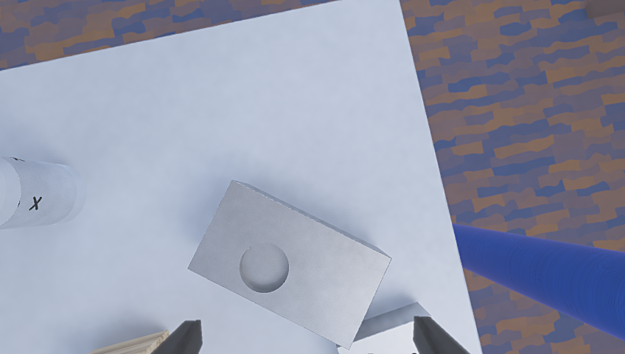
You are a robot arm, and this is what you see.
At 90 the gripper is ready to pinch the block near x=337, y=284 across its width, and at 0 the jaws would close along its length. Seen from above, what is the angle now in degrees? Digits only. 27
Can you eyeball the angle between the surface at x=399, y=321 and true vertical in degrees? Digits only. 1
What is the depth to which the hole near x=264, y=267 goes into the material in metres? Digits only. 0.01
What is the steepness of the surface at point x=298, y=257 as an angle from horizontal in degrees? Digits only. 0
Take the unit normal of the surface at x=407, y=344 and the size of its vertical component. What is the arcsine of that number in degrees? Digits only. 90
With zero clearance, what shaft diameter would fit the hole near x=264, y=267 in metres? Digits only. 0.04
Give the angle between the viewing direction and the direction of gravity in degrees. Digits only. 4
